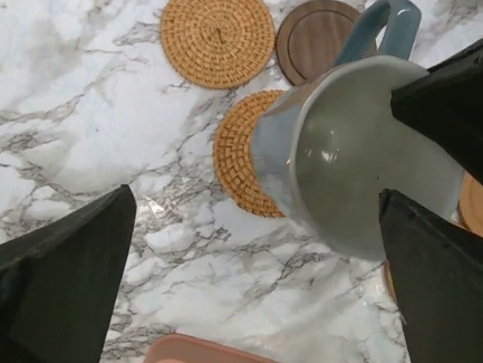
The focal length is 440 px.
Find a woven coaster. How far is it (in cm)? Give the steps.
Pixel: (239, 156)
Edges: (246, 97), (249, 211)
Size in pixels = sqrt((249 - 246)**2 + (211 - 97)**2) = 114 px
Physical size ~ 9.6 cm
Distance from the camera = focal length * physical size / size in pixels = 440 * 9.6 / 114 = 37.1 cm
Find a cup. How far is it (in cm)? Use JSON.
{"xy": [345, 152], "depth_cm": 21.9}
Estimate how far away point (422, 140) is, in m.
0.199
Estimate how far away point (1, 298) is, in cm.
7.8
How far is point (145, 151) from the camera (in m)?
0.366
